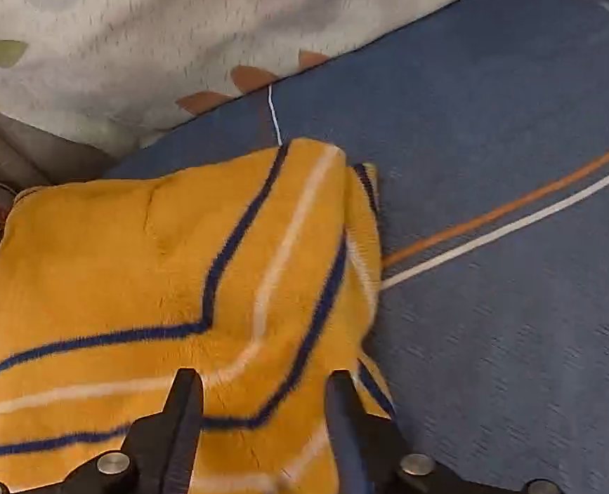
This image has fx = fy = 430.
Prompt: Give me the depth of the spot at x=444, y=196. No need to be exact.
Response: 19 cm.

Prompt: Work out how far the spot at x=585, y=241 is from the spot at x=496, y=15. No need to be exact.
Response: 15 cm.

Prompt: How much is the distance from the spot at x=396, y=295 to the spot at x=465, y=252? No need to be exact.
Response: 4 cm.

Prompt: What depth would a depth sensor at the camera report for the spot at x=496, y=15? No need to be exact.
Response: 22 cm.

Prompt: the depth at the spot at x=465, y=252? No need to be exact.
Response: 18 cm.

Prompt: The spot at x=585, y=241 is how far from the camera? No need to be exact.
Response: 16 cm.

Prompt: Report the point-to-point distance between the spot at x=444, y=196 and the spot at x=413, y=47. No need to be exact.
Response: 11 cm.

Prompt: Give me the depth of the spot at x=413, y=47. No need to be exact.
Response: 23 cm.

